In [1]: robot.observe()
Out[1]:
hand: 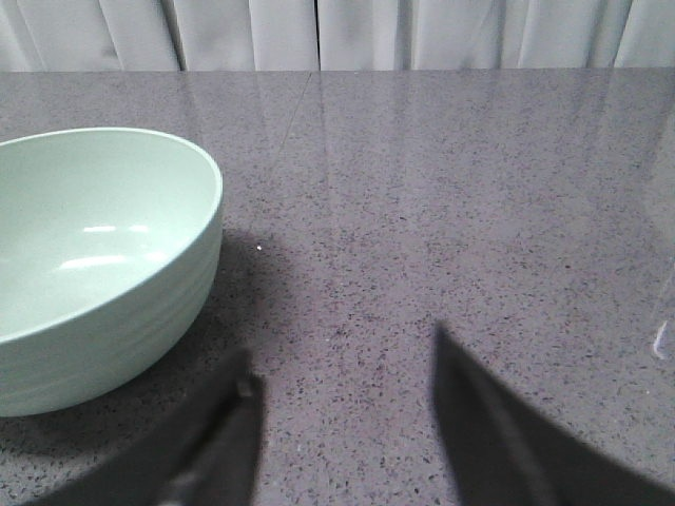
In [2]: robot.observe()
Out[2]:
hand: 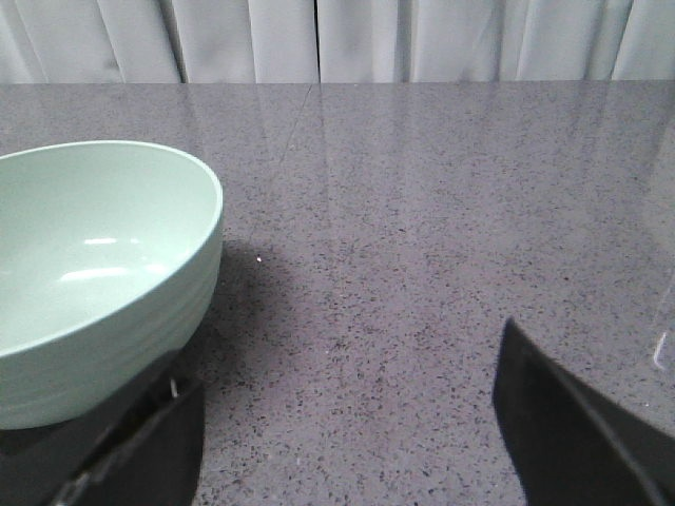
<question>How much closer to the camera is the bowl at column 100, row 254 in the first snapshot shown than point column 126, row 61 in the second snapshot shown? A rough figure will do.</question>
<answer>0.37 m.</answer>
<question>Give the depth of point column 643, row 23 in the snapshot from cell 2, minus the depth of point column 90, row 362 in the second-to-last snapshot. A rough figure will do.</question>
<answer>0.41 m.</answer>
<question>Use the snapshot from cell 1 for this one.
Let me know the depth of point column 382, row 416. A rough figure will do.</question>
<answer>About 0.27 m.</answer>
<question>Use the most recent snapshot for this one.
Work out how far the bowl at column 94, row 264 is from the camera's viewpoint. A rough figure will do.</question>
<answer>About 0.37 m.</answer>
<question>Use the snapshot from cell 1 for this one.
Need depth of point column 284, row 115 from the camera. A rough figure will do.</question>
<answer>About 0.60 m.</answer>
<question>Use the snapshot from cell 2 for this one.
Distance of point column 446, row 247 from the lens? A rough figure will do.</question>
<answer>About 0.40 m.</answer>
